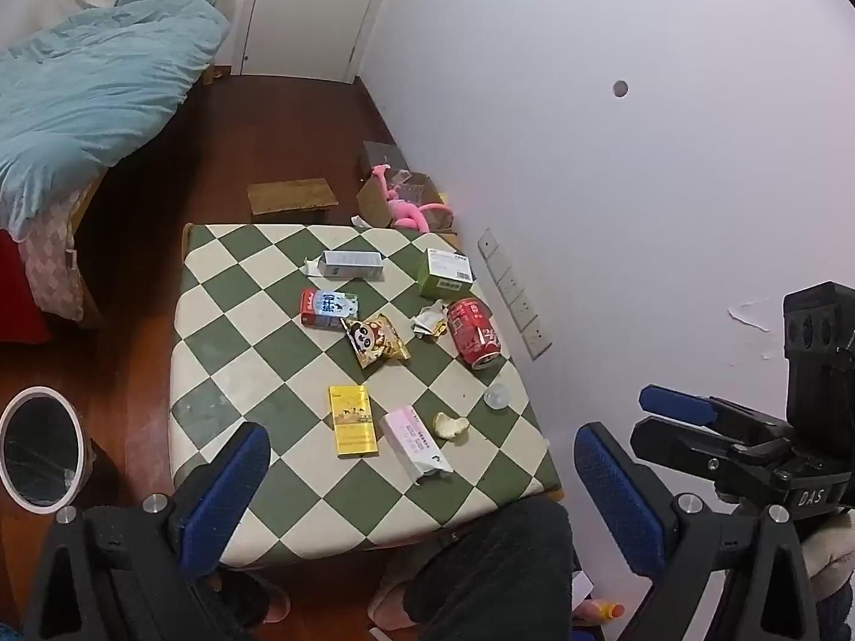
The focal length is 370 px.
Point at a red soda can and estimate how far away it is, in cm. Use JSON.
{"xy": [469, 317], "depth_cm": 58.9}
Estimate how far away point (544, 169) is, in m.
0.89
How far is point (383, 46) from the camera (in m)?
1.84
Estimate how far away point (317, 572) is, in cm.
64.8
